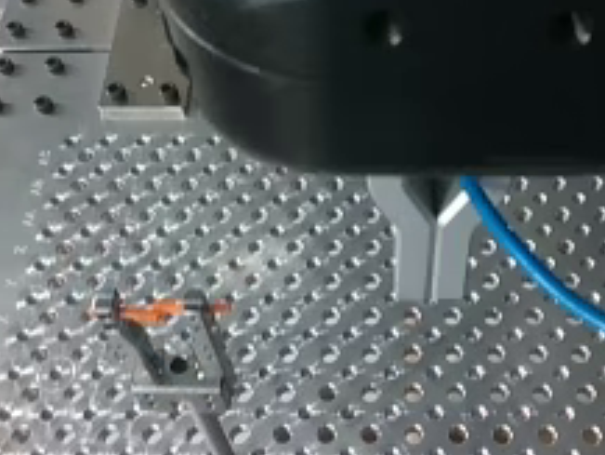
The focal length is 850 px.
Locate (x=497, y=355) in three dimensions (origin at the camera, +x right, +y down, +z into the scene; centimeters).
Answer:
(9.4, 6.2, 40.3)

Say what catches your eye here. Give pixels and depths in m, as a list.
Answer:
- orange-marked clip (157,314): 0.245 m

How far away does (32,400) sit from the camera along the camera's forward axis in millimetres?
411

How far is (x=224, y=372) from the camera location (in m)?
0.27

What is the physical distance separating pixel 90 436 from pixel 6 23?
0.28 m

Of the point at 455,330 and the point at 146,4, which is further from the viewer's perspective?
the point at 146,4

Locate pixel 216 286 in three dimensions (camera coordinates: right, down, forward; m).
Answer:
(-0.044, 0.030, 0.433)

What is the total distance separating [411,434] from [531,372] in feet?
0.21

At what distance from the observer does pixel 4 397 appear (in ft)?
1.35

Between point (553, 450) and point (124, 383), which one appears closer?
point (553, 450)

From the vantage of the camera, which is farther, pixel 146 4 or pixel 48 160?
pixel 146 4

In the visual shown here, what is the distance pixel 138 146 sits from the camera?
19.12 inches

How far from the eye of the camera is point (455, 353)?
405 millimetres

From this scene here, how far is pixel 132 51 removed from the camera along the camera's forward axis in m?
0.52

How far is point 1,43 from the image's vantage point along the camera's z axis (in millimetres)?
536

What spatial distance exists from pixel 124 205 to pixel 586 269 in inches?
9.68

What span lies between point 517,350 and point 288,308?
11.4cm

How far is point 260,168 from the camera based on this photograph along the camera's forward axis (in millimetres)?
471
